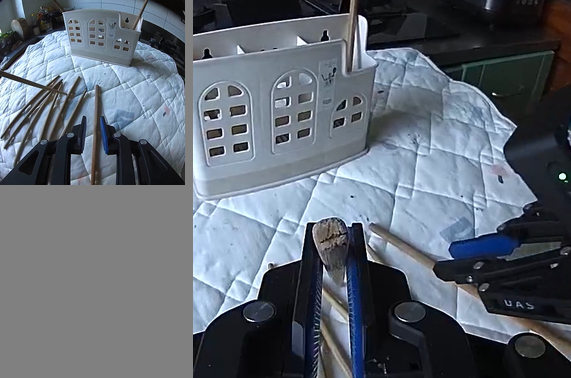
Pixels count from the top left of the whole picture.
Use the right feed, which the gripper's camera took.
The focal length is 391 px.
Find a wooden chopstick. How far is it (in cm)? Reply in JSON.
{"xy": [330, 241], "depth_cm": 11.0}
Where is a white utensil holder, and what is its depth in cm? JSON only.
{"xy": [272, 114], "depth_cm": 33.8}
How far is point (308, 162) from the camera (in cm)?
39.2
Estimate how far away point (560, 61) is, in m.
1.018
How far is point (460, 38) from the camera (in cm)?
85.5
